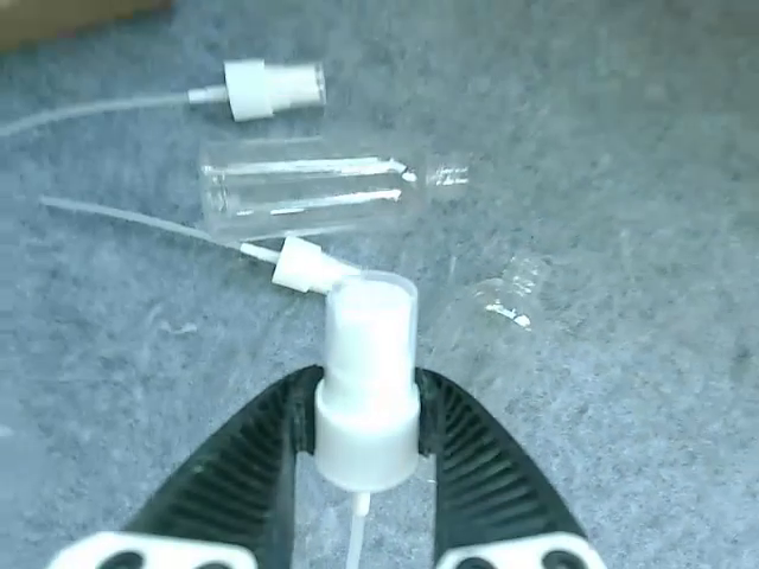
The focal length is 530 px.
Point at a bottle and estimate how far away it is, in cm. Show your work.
Position in the image: (297, 186)
Endpoints: (201, 192), (468, 179)
Apparent size = sqrt((468 - 201)**2 + (192 - 179)**2) = 267 px
Physical size ~ 12.6 cm
Distance from the camera = focal length * physical size / apparent size = 530 * 12.6 / 267 = 25.0 cm
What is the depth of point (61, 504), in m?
0.255
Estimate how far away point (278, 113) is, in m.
0.247
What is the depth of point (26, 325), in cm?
24.6
